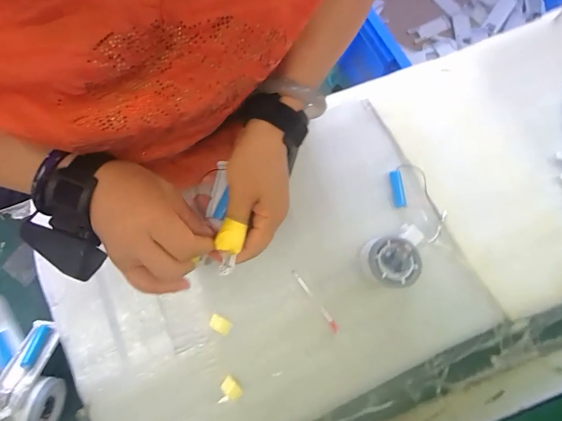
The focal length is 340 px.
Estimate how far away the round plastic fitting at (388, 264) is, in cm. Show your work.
Edges: (362, 260), (421, 260)
True size ≈ 7.2 cm
Size in the image = 421 − 362 = 59 px
Distance = focal length × true size / size in the image = 340 × 7.2 / 59 = 41.5 cm
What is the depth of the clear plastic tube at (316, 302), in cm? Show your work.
Edges: (293, 270), (337, 331)
True size ≈ 9.5 cm
Size in the image = √((337 − 293)² + (331 − 270)²) = 75 px
Distance = focal length × true size / size in the image = 340 × 9.5 / 75 = 43.1 cm
